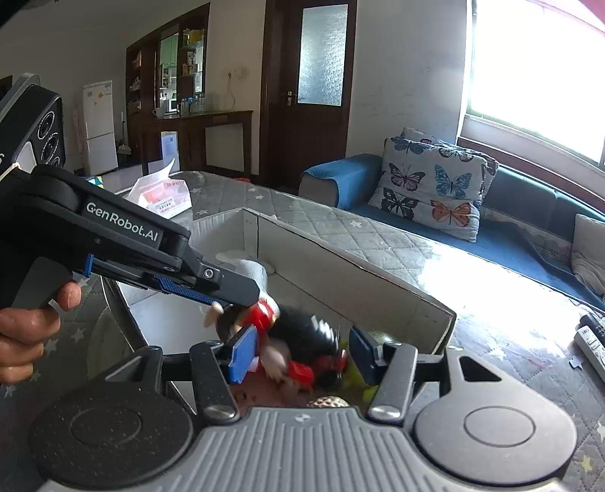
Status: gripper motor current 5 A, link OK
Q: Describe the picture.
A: Two black grippers, one held by a hand, work over an open white box of small colourful items on a quilted table cover, with a blue sofa, a window and a dark door behind.
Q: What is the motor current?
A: The gripper motor current is 5 A.
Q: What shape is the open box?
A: Rectangular
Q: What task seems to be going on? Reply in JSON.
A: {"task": "using hand-held grippers to handle small toys in an open box"}
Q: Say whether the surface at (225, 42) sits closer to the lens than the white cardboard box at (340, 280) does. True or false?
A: false
